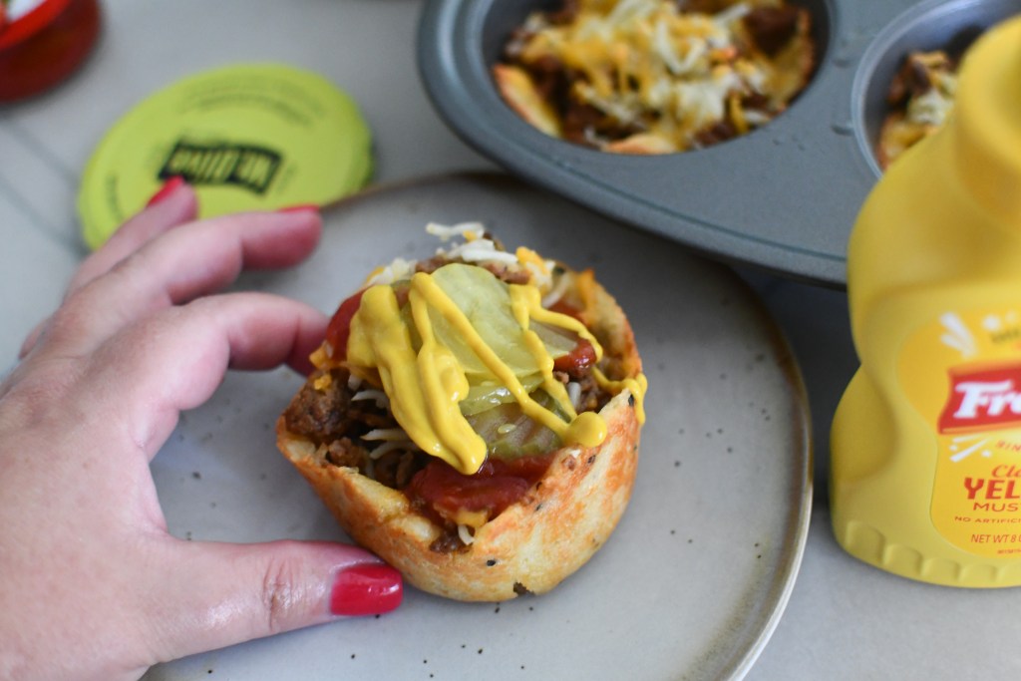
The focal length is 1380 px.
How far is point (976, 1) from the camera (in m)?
0.300
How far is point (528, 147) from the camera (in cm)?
28.5
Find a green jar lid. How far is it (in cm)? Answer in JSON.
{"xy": [228, 146], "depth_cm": 35.1}
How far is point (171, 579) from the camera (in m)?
0.231
